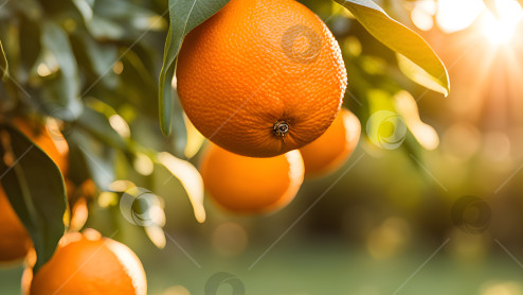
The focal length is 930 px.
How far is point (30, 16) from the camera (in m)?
0.576
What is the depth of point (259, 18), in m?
0.421
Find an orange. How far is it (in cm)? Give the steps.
Location: (260, 76)
Opposite edges: (178, 81), (345, 70)
Span in the image = √((345 − 178)² + (81 − 70)²) = 167 px
Real span ≈ 7.7 cm
Distance from the camera = focal length × real span ÷ span in the image = 930 × 7.7 ÷ 167 = 42.9 cm
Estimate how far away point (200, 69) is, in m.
0.432
